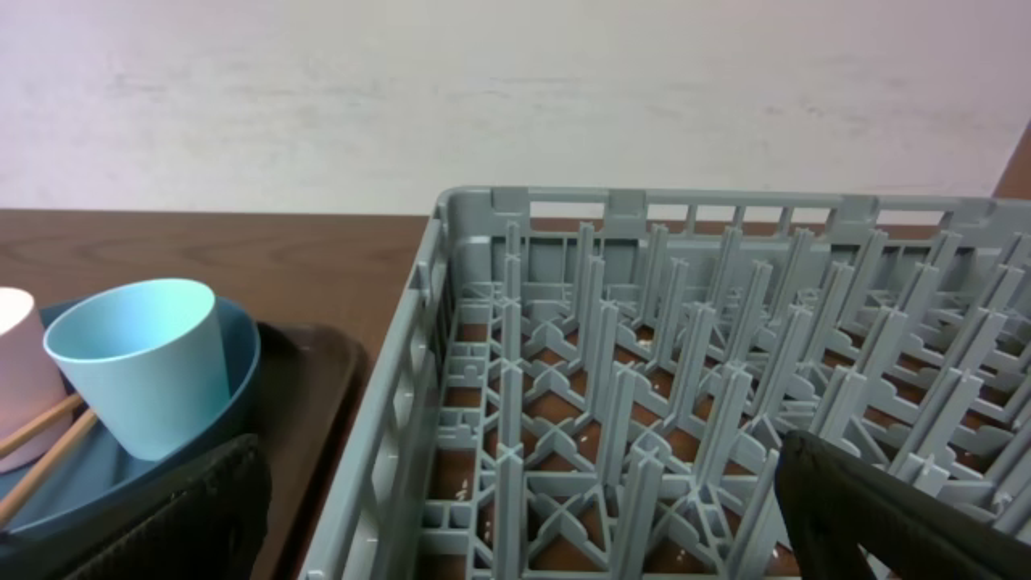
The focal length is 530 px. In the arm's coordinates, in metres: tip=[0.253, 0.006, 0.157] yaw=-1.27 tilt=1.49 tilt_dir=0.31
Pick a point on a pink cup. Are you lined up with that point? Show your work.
Pink cup: at (29, 377)
Where the gripper would land if it went straight down: below the image
Offset right in the image ≈ -0.258 m
Offset up in the image ≈ 0.148 m
Image right, in the arm's axes = (cos(yaw), sin(yaw)) = (cos(-1.27), sin(-1.27)) = (0.296, -0.955)
Image up, in the arm's axes = (-sin(yaw), cos(yaw)) = (0.955, 0.296)
Move = offset right * image right + offset up * image up = -0.258 * (0.296, -0.955) + 0.148 * (0.955, 0.296) = (0.065, 0.290) m
Goal = tip + move = (0.253, 0.006) + (0.065, 0.290) = (0.318, 0.296) m
Length of the move = sqrt(0.065^2 + 0.290^2) = 0.297 m
Lined up (within 0.02 m)? 0.297 >= 0.02, so no
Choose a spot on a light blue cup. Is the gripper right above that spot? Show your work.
Light blue cup: at (158, 327)
Where the gripper would land if it went straight down: below the image
Offset right in the image ≈ -0.208 m
Offset up in the image ≈ 0.184 m
Image right, in the arm's axes = (cos(yaw), sin(yaw)) = (cos(-1.27), sin(-1.27)) = (0.296, -0.955)
Image up, in the arm's axes = (-sin(yaw), cos(yaw)) = (0.955, 0.296)
Move = offset right * image right + offset up * image up = -0.208 * (0.296, -0.955) + 0.184 * (0.955, 0.296) = (0.114, 0.253) m
Goal = tip + move = (0.253, 0.006) + (0.114, 0.253) = (0.367, 0.259) m
Length of the move = sqrt(0.114^2 + 0.253^2) = 0.277 m
Lined up (within 0.02 m)? 0.277 >= 0.02, so no
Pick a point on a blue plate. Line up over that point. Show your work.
Blue plate: at (99, 472)
Where the gripper would land if it went straight down: below the image
Offset right in the image ≈ -0.231 m
Offset up in the image ≈ 0.132 m
Image right, in the arm's axes = (cos(yaw), sin(yaw)) = (cos(-1.27), sin(-1.27)) = (0.296, -0.955)
Image up, in the arm's axes = (-sin(yaw), cos(yaw)) = (0.955, 0.296)
Move = offset right * image right + offset up * image up = -0.231 * (0.296, -0.955) + 0.132 * (0.955, 0.296) = (0.058, 0.260) m
Goal = tip + move = (0.253, 0.006) + (0.058, 0.260) = (0.311, 0.266) m
Length of the move = sqrt(0.058^2 + 0.260^2) = 0.266 m
Lined up before moving (within 0.02 m)? 0.266 >= 0.02, so no
